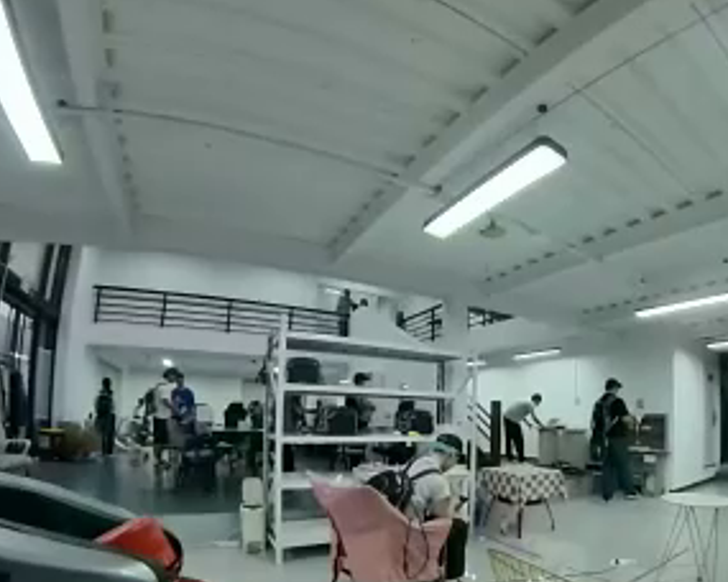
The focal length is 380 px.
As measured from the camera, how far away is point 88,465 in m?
5.231

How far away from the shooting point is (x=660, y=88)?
68.24 inches

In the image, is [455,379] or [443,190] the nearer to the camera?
[443,190]

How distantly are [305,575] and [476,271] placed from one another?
372.6 cm

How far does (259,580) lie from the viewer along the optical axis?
7.390 feet

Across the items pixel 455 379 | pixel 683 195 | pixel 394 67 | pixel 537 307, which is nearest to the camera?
pixel 394 67

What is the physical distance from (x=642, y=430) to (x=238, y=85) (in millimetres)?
5784

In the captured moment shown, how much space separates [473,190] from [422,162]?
0.436m

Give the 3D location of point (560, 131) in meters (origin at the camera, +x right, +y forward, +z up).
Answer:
(1.166, 2.253, 1.046)

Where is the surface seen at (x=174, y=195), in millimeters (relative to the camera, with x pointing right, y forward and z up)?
(-1595, 3299, 860)

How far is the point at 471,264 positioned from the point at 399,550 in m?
3.384

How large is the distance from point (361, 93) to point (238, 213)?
1.826 metres

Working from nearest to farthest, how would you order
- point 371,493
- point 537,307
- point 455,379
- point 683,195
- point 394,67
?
1. point 371,493
2. point 394,67
3. point 683,195
4. point 455,379
5. point 537,307

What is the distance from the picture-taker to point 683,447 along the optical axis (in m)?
4.020

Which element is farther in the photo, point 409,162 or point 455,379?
point 455,379

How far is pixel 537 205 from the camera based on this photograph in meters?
3.094

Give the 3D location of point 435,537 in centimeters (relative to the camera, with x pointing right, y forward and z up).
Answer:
(37.9, 182.0, -135.5)

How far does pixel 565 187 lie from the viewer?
109.77 inches

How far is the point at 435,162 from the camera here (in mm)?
2462

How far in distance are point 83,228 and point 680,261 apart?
19.553 feet

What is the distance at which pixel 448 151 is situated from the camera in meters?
2.335

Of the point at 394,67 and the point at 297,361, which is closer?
the point at 394,67

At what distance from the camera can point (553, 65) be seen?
5.308 ft
